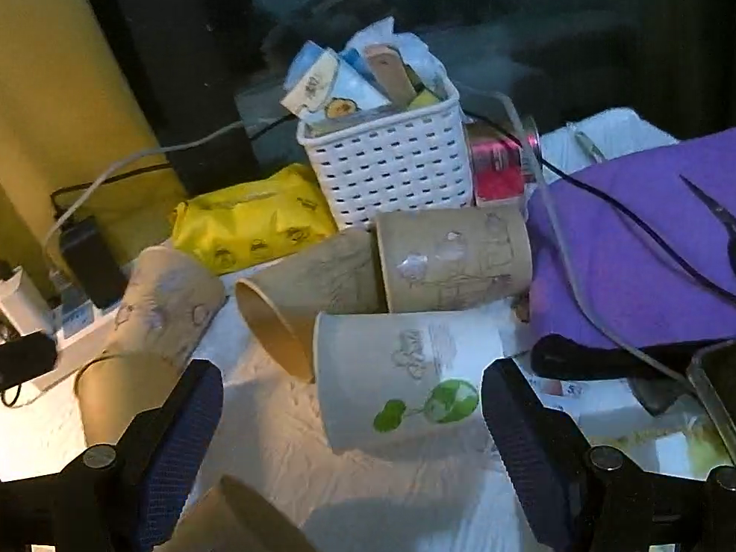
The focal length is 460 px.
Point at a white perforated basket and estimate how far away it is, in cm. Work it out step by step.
Location: (408, 160)
Edges: (319, 183), (465, 139)
Size in the image = sqrt((465 - 319)^2 + (183 - 139)^2) = 152 px
Actual size: about 9.6 cm
Distance = focal length * actual size / size in the image = 460 * 9.6 / 152 = 29.1 cm
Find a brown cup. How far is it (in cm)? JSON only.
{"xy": [441, 258], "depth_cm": 24.2}
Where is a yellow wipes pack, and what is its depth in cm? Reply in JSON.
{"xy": [246, 224], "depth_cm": 32.8}
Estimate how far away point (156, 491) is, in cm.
7.2
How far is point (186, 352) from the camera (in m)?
0.294
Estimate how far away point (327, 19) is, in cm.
42.4
